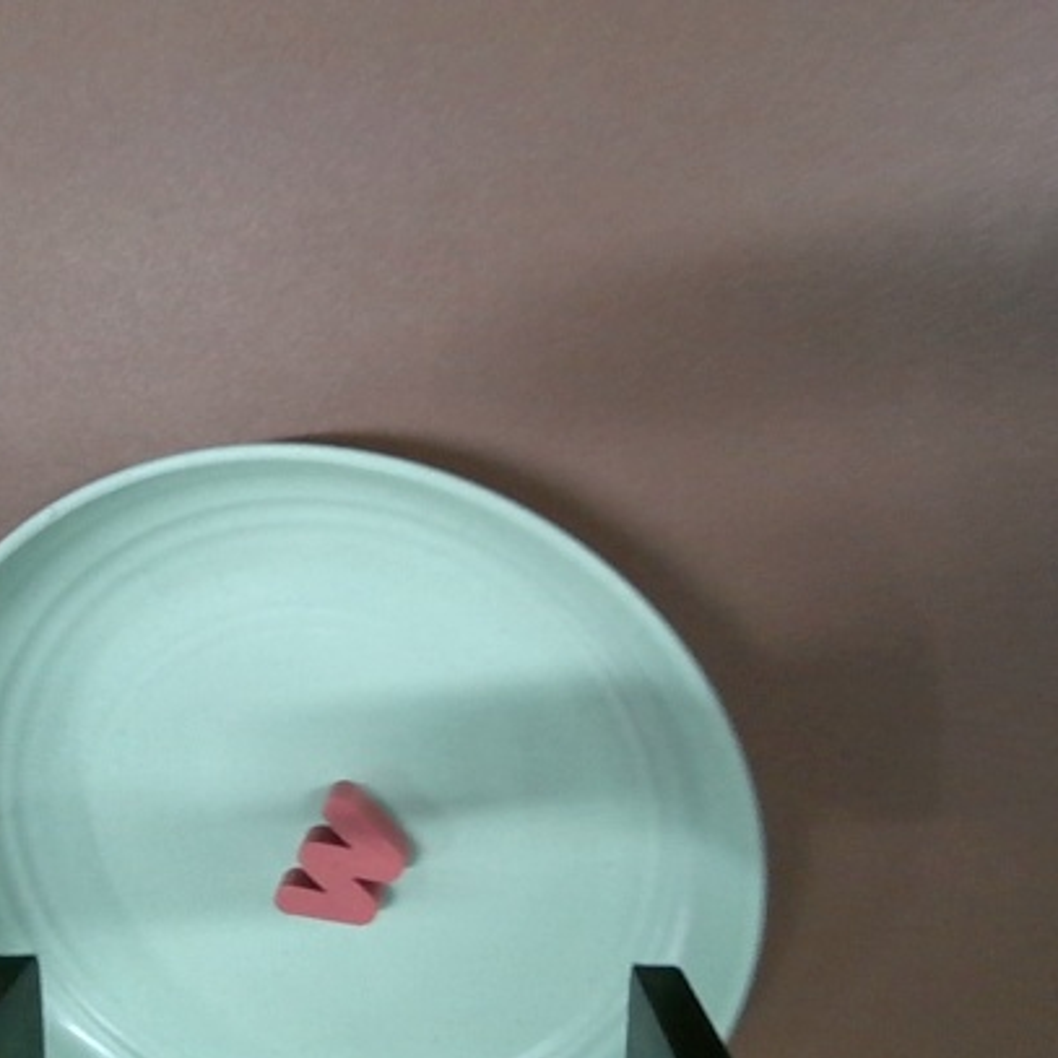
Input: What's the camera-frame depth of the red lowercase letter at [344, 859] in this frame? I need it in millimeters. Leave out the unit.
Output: 239
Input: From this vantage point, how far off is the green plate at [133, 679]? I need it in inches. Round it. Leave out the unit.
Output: 9
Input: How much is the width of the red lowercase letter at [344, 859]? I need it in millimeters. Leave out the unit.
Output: 23
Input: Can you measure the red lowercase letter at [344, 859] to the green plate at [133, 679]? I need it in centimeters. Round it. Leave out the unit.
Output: 7
